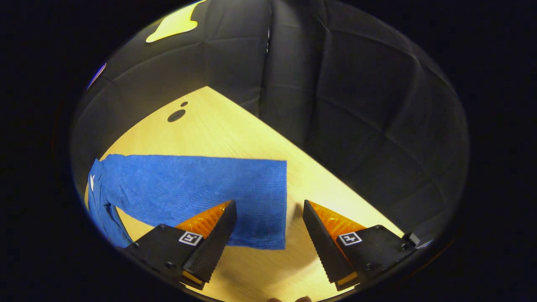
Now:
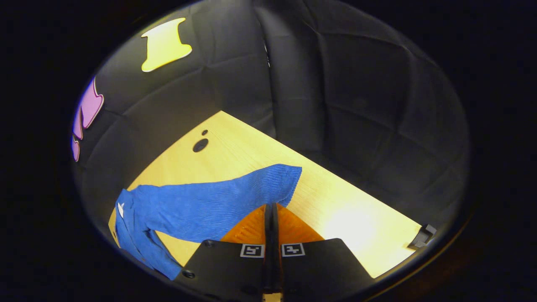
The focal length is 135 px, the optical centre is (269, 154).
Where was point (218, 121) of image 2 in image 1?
[201, 96]
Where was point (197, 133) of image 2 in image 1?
[177, 104]
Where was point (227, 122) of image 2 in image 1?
[211, 98]
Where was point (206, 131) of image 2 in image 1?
[186, 102]
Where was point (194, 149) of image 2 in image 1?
[169, 119]
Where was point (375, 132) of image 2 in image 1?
[361, 131]
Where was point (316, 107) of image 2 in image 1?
[304, 98]
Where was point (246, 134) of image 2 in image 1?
[225, 109]
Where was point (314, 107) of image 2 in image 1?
[303, 97]
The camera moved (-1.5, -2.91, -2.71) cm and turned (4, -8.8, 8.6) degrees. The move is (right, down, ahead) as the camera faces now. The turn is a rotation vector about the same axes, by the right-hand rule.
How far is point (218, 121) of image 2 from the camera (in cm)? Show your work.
Same point in image 1: (201, 96)
Lens distortion: too large to triangulate
Estimated depth ≈ 42.8 cm
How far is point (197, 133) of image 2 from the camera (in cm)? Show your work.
Same point in image 1: (177, 104)
Lens distortion: too large to triangulate
Estimated depth ≈ 41.3 cm
